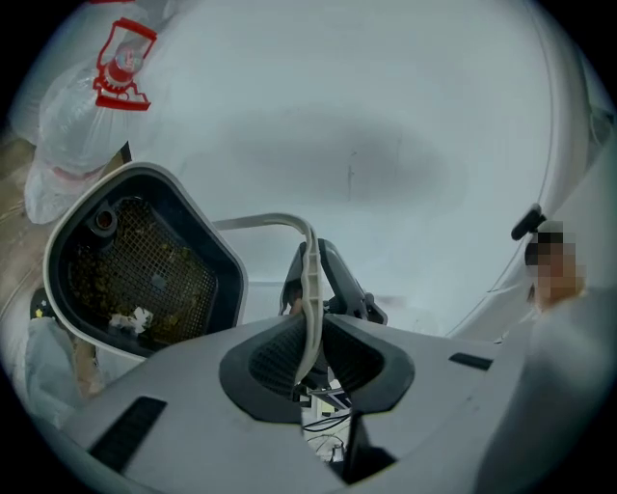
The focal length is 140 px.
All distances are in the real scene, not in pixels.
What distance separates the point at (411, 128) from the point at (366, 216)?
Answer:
~246 mm
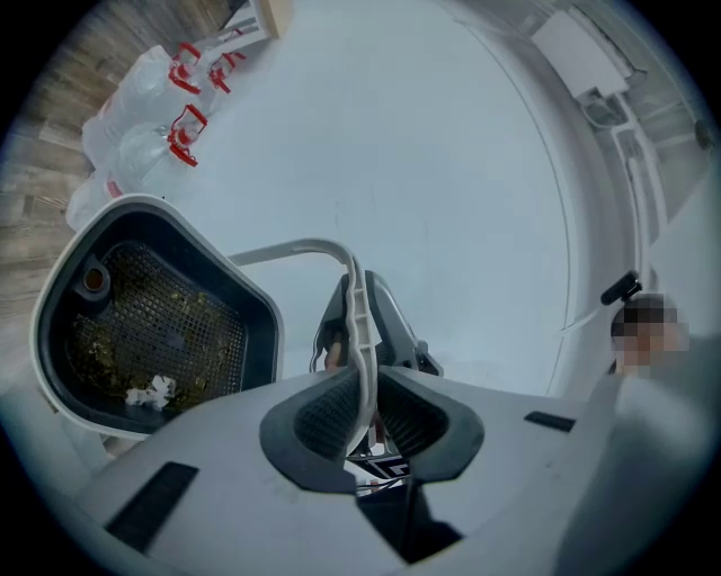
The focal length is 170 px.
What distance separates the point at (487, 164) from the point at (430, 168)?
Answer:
~244 mm
